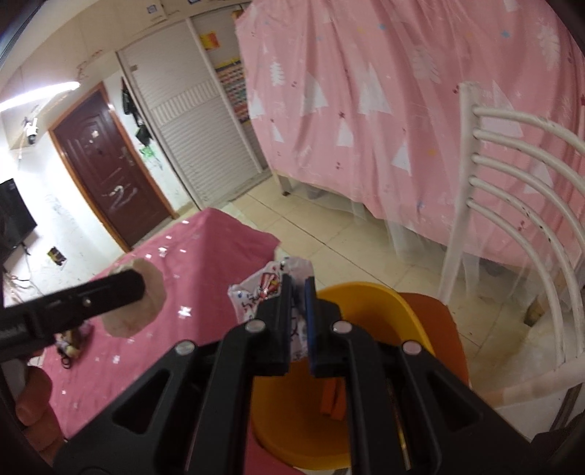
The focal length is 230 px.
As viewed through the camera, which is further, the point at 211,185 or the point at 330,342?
the point at 211,185

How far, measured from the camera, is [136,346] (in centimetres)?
17.1

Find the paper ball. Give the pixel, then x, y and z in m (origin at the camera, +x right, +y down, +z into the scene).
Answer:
(134,318), at (-0.093, 0.050, 0.097)

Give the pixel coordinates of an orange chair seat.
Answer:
(439, 322)

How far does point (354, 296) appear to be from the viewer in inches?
11.49

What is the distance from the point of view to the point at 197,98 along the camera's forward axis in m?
1.675

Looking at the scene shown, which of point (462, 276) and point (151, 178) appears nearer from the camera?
point (462, 276)

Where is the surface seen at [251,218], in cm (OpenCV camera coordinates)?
(-37.6, -10.5, 185.3)

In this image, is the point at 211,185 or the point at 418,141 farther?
the point at 211,185

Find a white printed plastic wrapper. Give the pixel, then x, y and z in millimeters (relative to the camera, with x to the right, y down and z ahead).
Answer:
(256, 292), at (-25, 39, 136)

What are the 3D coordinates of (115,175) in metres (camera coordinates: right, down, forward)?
(-2.150, -0.651, 1.966)

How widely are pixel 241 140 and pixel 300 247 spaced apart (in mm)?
1360

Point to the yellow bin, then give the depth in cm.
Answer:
(369, 303), 29.2 cm

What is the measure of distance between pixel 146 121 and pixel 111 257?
1.862 meters

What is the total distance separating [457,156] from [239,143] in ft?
6.439

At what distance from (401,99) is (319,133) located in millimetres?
544

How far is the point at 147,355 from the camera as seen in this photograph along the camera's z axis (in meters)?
0.159

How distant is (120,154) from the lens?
1908 millimetres

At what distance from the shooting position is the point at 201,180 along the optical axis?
79.73 inches

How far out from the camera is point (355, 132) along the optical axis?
92.4 cm

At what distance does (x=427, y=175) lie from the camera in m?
0.705
